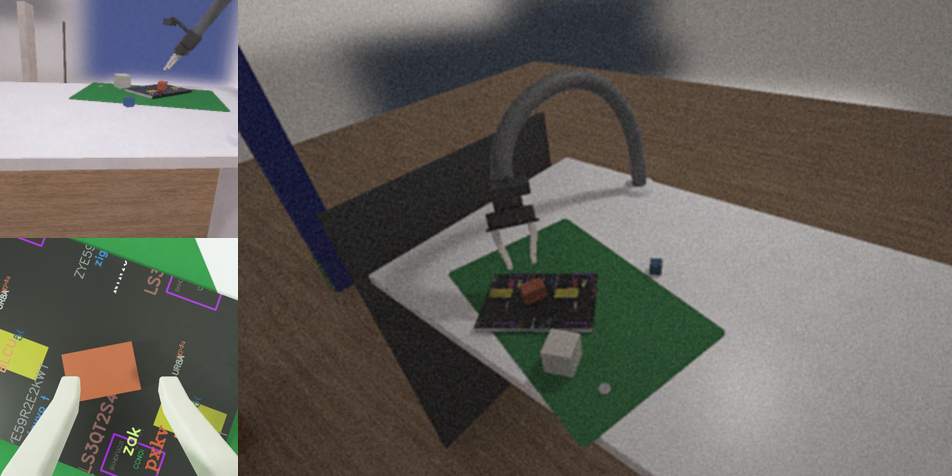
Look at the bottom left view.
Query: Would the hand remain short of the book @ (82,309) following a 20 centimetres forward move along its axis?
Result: nope
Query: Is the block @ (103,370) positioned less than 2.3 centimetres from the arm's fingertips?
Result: nope
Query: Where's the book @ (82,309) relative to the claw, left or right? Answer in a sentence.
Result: In the photo, the book @ (82,309) is found to the left of the gripper.
